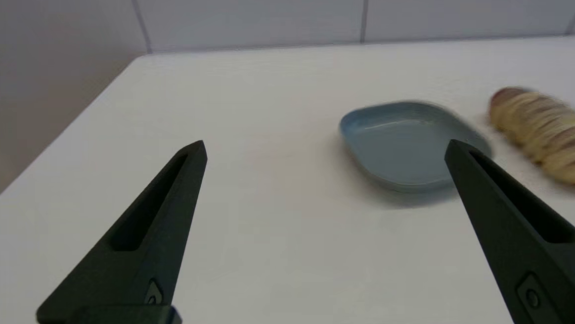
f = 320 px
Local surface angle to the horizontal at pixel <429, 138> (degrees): 2°
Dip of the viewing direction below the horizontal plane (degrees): 38°
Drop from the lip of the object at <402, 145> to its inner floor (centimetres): 1.8 centimeters
